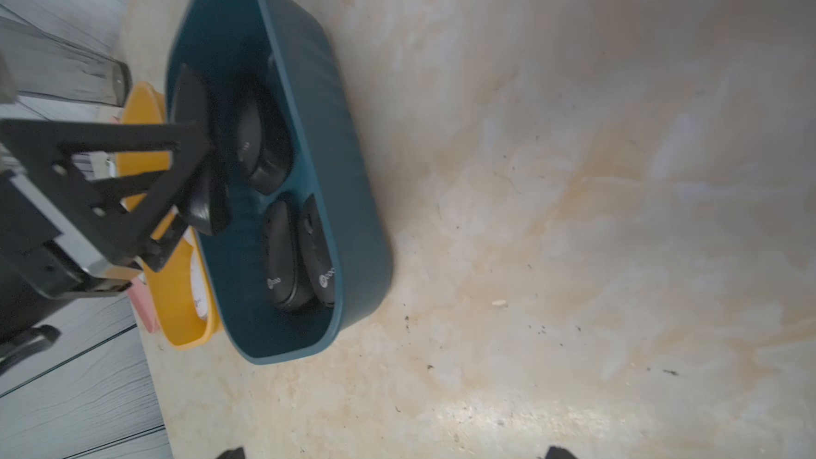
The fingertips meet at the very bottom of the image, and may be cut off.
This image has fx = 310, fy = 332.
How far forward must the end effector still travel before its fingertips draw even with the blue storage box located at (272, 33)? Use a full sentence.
Along the gripper's pointing direction, the blue storage box located at (272, 33) lies ahead of the fingertips by 14.3cm.
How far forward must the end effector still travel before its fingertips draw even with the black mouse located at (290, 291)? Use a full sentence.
Along the gripper's pointing direction, the black mouse located at (290, 291) lies ahead of the fingertips by 16.2cm.
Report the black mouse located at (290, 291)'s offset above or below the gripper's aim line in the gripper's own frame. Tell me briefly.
You'd move 3.8cm down.
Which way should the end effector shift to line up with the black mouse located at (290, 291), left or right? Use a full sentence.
In this image, the black mouse located at (290, 291) sits on the gripper's left.
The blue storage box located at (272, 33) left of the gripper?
yes
